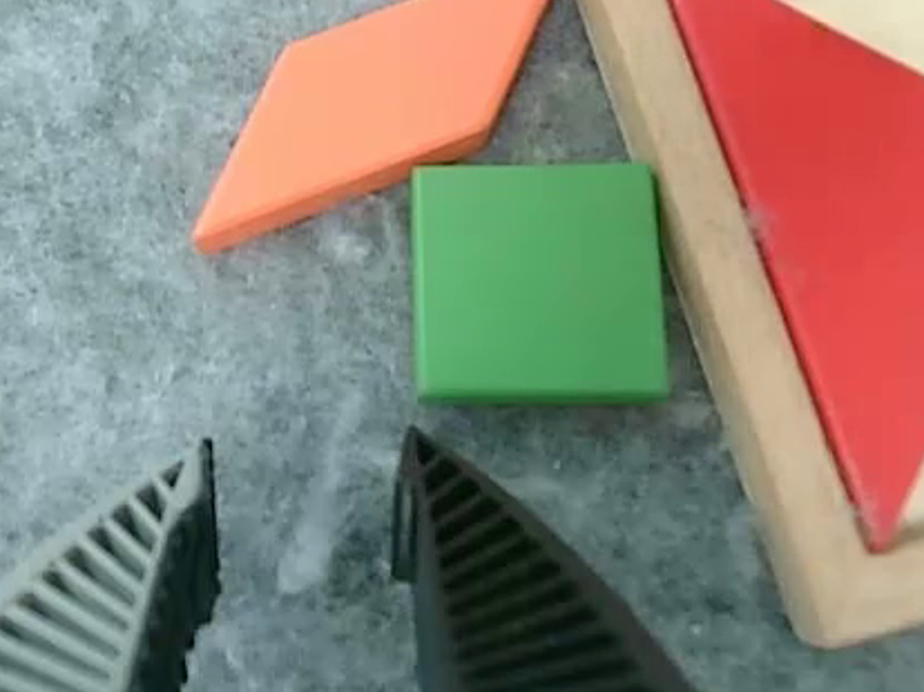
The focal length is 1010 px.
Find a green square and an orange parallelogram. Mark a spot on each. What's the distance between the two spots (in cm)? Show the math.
Green square: at (541, 282), depth ~ 14.5 cm
Orange parallelogram: at (385, 97), depth ~ 15.6 cm
Difference across the image ~ 3.7 cm
Depth difference = 15.6 - 14.5 = 1.1 cm
Total distance = sqrt(difference across the image**2 + depth difference**2) = sqrt(3.7**2 + 1.1**2) = 3.9 cm
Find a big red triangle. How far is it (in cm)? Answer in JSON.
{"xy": [864, 210], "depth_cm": 14.8}
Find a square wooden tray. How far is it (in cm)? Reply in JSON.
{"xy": [713, 255], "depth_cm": 14.7}
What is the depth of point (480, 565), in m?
0.105
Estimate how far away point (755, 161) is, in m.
0.149
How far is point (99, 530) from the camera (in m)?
0.112
